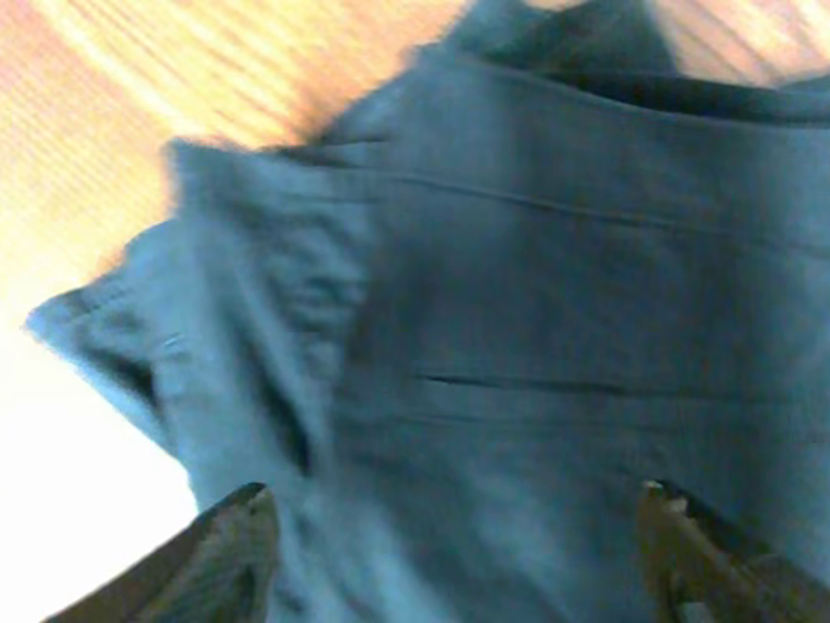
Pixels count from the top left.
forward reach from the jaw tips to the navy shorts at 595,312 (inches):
5.1
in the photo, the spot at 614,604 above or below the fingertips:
below
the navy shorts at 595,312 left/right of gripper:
right
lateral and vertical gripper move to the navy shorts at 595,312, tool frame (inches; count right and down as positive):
[2.2, 1.0]
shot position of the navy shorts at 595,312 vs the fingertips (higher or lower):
higher
